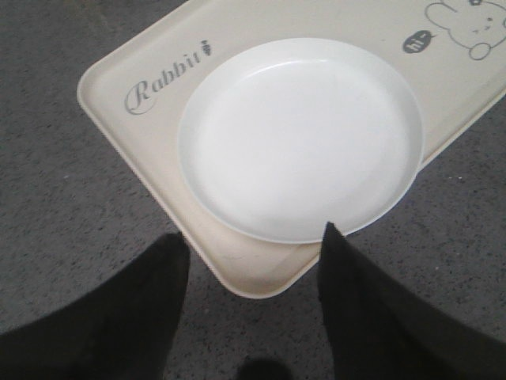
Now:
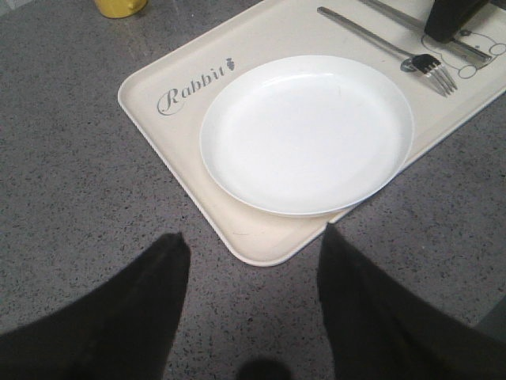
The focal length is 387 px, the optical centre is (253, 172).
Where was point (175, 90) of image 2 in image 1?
[144, 83]
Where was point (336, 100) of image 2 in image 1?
[332, 91]
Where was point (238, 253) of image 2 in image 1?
[229, 283]
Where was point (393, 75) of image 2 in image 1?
[395, 59]
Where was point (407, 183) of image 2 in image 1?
[416, 191]
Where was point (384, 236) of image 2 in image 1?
[392, 256]
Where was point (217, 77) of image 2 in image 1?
[192, 65]
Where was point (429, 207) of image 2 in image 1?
[441, 219]
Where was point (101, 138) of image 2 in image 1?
[64, 144]
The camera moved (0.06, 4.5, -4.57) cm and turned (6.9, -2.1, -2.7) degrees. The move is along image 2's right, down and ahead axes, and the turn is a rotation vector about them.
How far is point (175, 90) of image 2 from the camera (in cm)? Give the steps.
Same point in image 1: (144, 83)
Lens distortion: small
With the camera's turn undone = (144, 83) rotated by (-6.9, 2.1, 2.7) degrees = (164, 127)
Parallax in y = 127 - 90 = 37 px
Pixels from centre = 127 - 172 = -45 px
Depth = (focal length * move down - pixels from centre * move ahead) / parallax = (387 * 4.5 - (-45) * (-4.57)) / 37 = (1741.5 - 205.65) / 37 = 1535.85 / 37 = 41.5 cm
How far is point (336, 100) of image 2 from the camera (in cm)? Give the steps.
Same point in image 1: (332, 91)
Lens distortion: small
With the camera's turn undone = (332, 91) rotated by (-6.9, 2.1, 2.7) degrees = (348, 142)
Parallax in y = 142 - 100 = 42 px
Pixels from centre = 142 - 172 = -30 px
Depth = (focal length * move down - pixels from centre * move ahead) / parallax = (387 * 4.5 - (-30) * (-4.57)) / 42 = (1741.5 - 137.1) / 42 = 1604.4 / 42 = 38.2 cm
